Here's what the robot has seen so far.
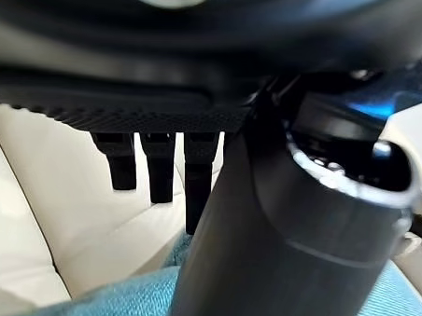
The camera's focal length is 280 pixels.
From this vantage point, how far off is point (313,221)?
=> ~6.2 centimeters.
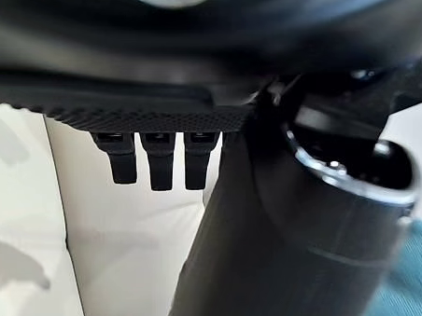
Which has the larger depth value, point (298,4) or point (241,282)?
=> Point (241,282).
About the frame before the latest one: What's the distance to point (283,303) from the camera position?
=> ~7.3 centimeters.
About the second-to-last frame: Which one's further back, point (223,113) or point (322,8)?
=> Point (223,113).
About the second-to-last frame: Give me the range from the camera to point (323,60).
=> ~6.2 centimeters.
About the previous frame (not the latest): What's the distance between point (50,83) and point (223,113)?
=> ~4.2 centimeters.
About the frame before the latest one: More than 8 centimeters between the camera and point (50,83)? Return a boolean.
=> False
